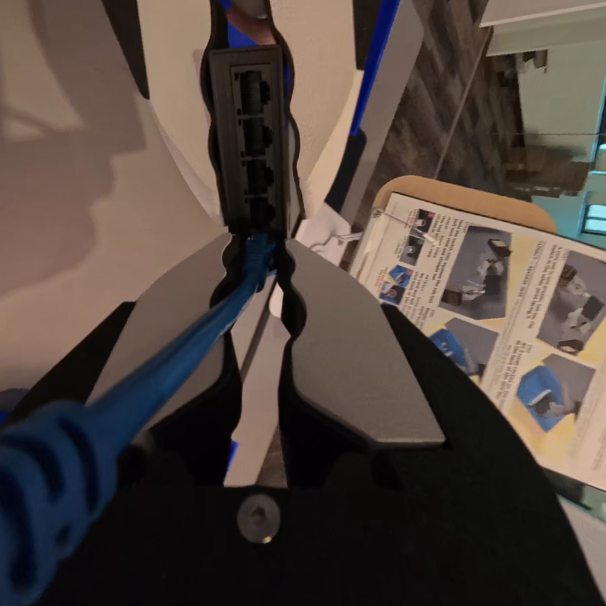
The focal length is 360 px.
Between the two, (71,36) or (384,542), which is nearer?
(384,542)

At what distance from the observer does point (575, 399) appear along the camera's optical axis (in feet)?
1.676

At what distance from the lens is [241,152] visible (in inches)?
4.77

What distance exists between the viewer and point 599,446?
20.37 inches

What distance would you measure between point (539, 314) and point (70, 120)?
1.939 ft

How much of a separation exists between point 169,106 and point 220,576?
0.136 m

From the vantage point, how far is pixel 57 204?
315 millimetres

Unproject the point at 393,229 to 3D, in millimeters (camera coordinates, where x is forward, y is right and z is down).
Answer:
(538, 129, -113)

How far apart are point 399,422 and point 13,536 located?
0.061 m

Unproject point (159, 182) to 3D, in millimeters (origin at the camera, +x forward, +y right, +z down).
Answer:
(390, -171, -144)

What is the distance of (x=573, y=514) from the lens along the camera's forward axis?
10.923 ft

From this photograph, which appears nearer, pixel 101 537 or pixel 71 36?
pixel 101 537

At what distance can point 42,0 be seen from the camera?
0.252 m

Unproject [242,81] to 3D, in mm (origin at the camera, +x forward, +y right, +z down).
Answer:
(111, -21, -75)

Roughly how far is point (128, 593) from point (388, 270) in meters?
0.522

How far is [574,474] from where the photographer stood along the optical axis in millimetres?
518

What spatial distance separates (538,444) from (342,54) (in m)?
0.550

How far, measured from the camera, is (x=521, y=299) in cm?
50.7

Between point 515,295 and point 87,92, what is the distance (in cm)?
55.6

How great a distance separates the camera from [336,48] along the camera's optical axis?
113mm
